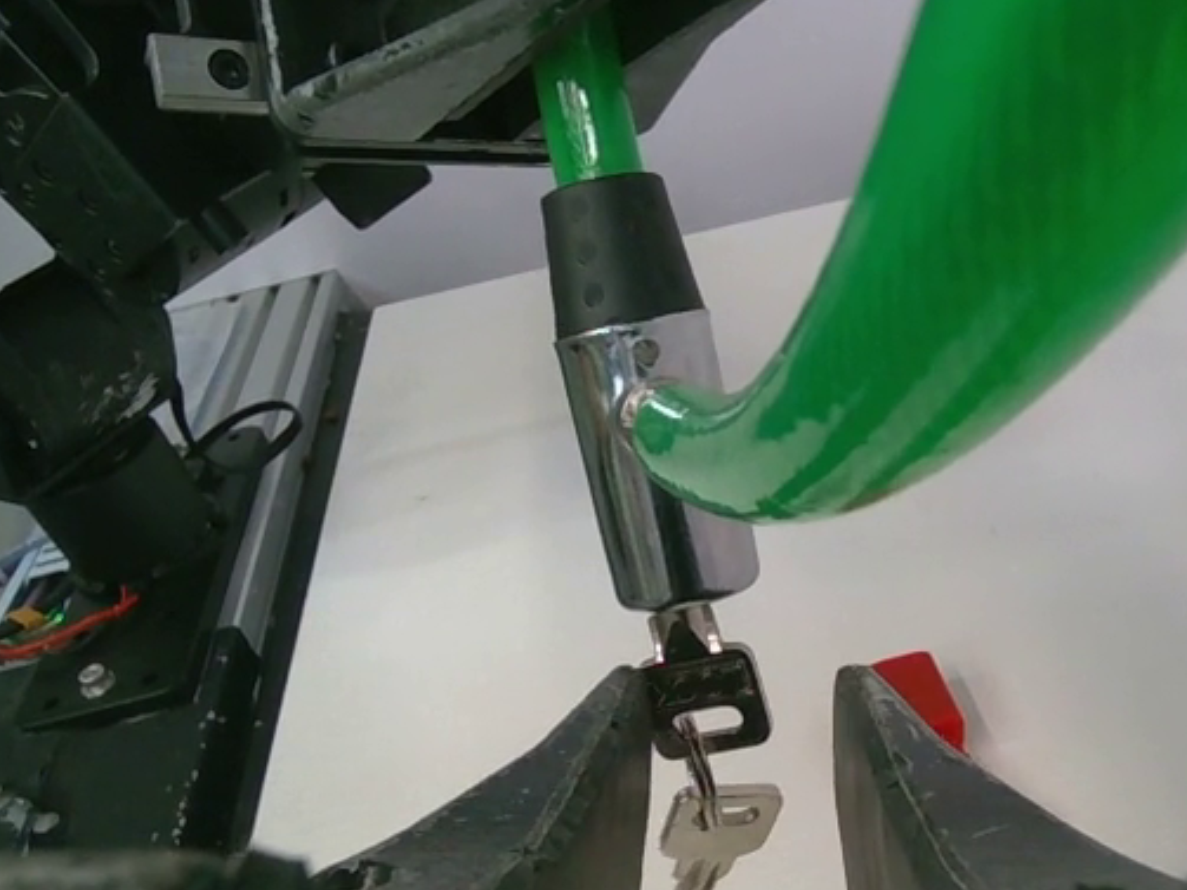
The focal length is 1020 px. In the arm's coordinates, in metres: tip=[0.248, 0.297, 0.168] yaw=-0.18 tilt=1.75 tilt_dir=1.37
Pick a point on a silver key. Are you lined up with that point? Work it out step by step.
Silver key: pixel (704, 848)
Spot straight below the gripper: (739, 678)
Error right in the image ≈ -0.008 m
Error up in the image ≈ -0.017 m
Image right, in the arm's axes = (cos(yaw), sin(yaw)) = (cos(-0.18), sin(-0.18)) = (0.984, -0.179)
Image up, in the arm's axes = (-sin(yaw), cos(yaw)) = (0.179, 0.984)
Move = error right · image right + error up · image up = -0.008 · (0.984, -0.179) + (-0.017) · (0.179, 0.984) = (-0.011, -0.015) m
Target = tip + move = (0.248, 0.297) + (-0.011, -0.015) = (0.237, 0.282) m
Distance to move = √((-0.011)² + (-0.015)²) = 0.019 m
Lined up (within 0.02 m)? 0.019 < 0.02, so yes
